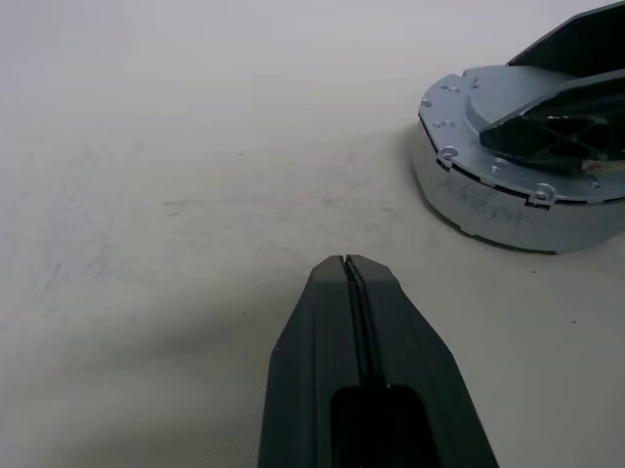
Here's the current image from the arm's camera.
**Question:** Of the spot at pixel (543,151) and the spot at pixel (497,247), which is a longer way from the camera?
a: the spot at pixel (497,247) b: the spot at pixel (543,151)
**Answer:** a

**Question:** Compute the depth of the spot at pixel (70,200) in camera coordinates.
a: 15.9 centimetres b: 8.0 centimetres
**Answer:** a

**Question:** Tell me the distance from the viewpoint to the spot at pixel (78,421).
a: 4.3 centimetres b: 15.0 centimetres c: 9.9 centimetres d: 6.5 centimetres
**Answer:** c

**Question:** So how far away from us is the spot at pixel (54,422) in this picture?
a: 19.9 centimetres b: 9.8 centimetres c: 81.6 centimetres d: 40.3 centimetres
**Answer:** b

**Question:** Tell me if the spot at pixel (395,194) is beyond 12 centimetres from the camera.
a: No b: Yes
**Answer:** b

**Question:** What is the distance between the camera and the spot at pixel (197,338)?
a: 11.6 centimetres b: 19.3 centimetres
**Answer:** a

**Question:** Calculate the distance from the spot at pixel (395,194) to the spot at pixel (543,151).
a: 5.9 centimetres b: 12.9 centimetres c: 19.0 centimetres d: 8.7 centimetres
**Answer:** a

